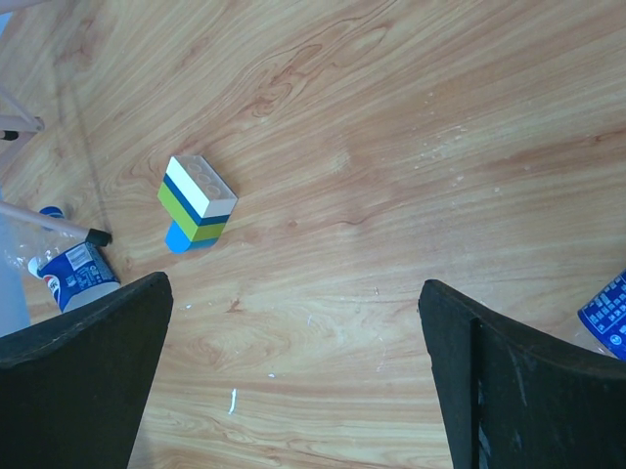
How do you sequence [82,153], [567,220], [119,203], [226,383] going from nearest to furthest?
[567,220] < [226,383] < [119,203] < [82,153]

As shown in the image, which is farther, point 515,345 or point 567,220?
point 567,220

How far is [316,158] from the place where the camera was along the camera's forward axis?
1.024 feet

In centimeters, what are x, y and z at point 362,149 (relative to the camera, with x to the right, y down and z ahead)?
(3.4, -5.8, 28.6)

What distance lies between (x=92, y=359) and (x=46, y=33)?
647mm

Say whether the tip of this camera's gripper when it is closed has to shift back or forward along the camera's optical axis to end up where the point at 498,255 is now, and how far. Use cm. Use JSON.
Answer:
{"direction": "forward", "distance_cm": 9.1}

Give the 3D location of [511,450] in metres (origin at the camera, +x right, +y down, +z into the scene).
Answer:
(0.038, 0.041, 0.080)

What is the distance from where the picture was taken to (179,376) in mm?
470

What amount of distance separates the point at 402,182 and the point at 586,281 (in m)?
0.116

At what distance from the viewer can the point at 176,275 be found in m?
0.445

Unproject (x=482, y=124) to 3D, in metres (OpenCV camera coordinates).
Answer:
(0.096, -0.062, 0.237)

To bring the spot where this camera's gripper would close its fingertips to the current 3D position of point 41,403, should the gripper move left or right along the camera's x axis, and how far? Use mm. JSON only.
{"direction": "left", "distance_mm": 45}

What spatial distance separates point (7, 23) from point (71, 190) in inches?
12.55

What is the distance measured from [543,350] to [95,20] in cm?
57.3

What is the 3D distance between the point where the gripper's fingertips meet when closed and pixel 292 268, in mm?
191

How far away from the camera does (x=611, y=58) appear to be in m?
0.197

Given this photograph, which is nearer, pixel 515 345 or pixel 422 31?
pixel 515 345

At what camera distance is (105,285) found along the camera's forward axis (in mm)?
508

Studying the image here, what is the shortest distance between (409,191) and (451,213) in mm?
30

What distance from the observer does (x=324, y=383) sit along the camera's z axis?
0.336 metres

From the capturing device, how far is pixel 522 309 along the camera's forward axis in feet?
0.775

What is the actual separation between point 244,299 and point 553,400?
335mm

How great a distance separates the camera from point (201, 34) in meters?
0.373

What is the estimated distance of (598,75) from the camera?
201 millimetres

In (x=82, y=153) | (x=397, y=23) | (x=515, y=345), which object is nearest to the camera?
(x=515, y=345)

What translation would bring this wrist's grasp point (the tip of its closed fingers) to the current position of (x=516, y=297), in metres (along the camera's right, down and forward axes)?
(0.122, 0.019, 0.088)
